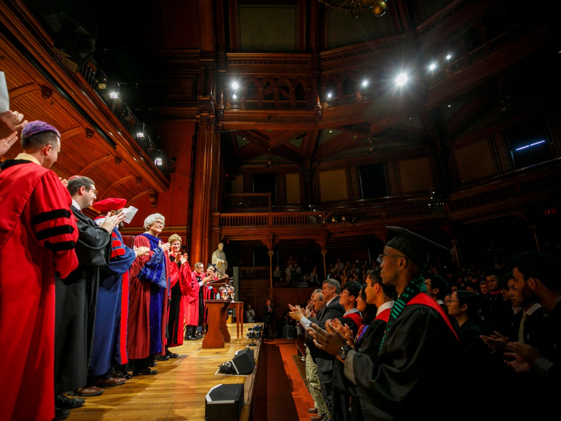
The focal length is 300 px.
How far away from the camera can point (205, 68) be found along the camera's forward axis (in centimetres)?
1215

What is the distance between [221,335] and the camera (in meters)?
5.00

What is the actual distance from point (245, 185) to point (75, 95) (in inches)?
384

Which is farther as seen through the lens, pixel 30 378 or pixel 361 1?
pixel 361 1

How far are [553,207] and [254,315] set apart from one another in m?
11.2

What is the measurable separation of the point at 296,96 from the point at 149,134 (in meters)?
6.50

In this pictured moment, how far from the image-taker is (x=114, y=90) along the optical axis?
7990mm

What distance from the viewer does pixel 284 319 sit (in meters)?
11.2

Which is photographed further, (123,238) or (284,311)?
(284,311)

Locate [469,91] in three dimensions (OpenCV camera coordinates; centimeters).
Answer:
(708, -447, 1101)

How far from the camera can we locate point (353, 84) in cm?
1286

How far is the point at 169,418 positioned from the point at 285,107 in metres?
12.0

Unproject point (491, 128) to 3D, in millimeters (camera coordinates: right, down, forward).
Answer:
(8924, -3477, 12416)

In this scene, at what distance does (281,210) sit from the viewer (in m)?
14.7

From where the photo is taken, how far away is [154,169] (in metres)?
9.63

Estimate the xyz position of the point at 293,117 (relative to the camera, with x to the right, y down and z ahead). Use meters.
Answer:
(0.55, -3.82, 12.12)

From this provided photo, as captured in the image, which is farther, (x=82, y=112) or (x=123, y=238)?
(x=82, y=112)

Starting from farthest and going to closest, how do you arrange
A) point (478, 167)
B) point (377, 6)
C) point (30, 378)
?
point (478, 167), point (377, 6), point (30, 378)

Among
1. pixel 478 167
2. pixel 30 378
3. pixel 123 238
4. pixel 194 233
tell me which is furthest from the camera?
pixel 478 167

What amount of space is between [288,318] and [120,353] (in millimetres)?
9118

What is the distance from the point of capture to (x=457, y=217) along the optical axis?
36.5 feet

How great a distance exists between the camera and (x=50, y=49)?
5165 mm

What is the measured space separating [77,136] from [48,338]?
23.3ft
